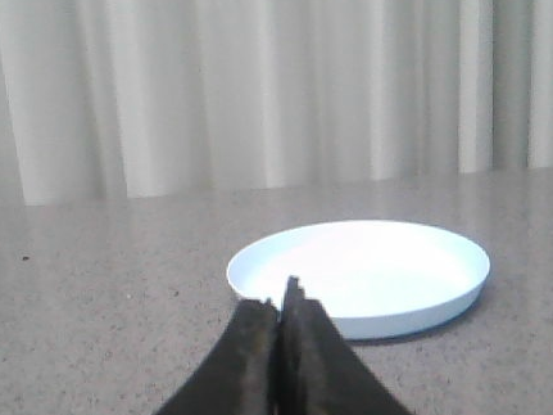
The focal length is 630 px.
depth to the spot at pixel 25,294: 49.3 cm.
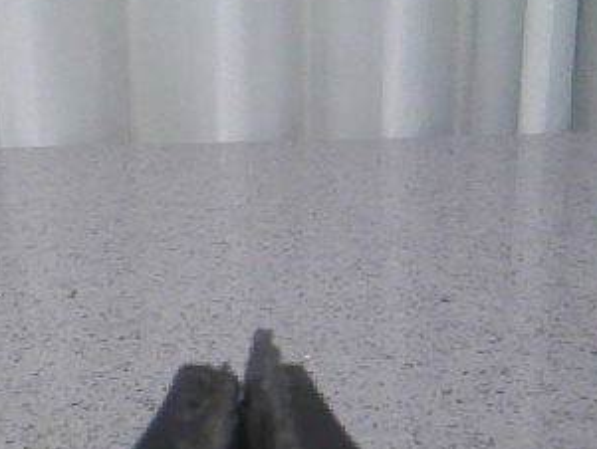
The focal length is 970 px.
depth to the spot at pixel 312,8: 75.7 cm.
